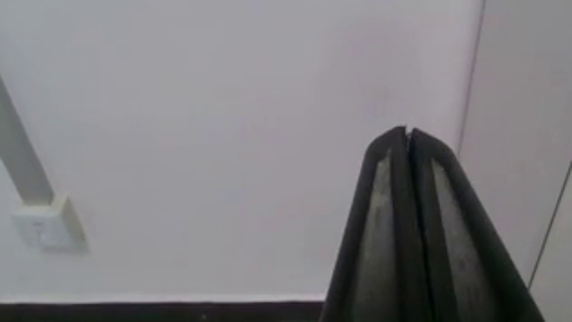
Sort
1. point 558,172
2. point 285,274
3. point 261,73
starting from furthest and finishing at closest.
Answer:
1. point 285,274
2. point 261,73
3. point 558,172

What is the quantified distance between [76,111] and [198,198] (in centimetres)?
19.6

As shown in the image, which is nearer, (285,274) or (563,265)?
(563,265)

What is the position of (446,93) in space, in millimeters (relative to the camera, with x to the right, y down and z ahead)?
(194, -82, 698)

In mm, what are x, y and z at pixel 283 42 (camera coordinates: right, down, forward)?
(-2, -133, 673)

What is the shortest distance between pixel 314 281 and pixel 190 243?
20.6 centimetres

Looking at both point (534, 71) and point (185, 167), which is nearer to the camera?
point (534, 71)

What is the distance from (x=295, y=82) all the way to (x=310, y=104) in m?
0.036

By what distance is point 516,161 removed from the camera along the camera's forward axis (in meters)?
0.508

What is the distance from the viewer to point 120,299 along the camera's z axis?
1.020 m

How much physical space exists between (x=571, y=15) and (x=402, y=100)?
333 mm

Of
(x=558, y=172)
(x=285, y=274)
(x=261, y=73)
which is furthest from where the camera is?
(x=285, y=274)

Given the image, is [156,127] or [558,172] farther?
[156,127]

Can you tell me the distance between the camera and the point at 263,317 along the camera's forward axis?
1.019 m

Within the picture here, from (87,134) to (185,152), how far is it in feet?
0.400

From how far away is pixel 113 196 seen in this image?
2.810ft

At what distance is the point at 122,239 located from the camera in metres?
0.919

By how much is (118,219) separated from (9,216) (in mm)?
144

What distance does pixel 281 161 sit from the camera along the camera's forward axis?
31.23 inches

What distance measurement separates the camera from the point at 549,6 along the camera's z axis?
42.0 centimetres

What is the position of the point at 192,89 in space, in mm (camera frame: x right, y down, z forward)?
(-109, -85, 726)

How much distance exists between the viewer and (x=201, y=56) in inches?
27.33

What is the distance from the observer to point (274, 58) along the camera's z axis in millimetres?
688
